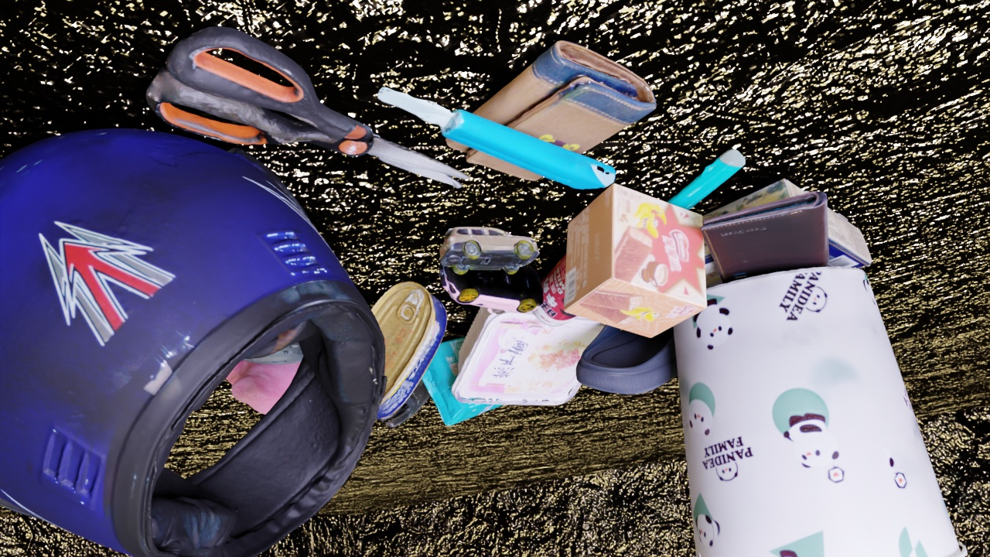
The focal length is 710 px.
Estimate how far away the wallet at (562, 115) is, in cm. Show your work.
Edges: (467, 161), (626, 67)
Physical size across the view ~ 12.3 cm
Size in the image = sqrt((626 - 467)**2 + (161 - 67)**2) = 185 px
Distance = focal length * physical size / size in the image = 710 * 12.3 / 185 = 47.2 cm
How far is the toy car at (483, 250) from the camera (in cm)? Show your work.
Edges: (439, 250), (538, 250)
Physical size across the view ~ 9.0 cm
Size in the image = 538 - 439 = 99 px
Distance = focal length * physical size / size in the image = 710 * 9.0 / 99 = 64.5 cm
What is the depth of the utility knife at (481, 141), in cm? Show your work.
Edges: (377, 96), (611, 184)
Physical size across the view ~ 15.5 cm
Size in the image = sqrt((611 - 377)**2 + (184 - 96)**2) = 250 px
Distance = focal length * physical size / size in the image = 710 * 15.5 / 250 = 44.0 cm
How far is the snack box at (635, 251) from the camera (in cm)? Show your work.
Edges: (634, 190), (635, 334)
Physical size across the view ~ 12.4 cm
Size in the image = sqrt((635 - 634)**2 + (334 - 190)**2) = 144 px
Distance = focal length * physical size / size in the image = 710 * 12.4 / 144 = 61.1 cm
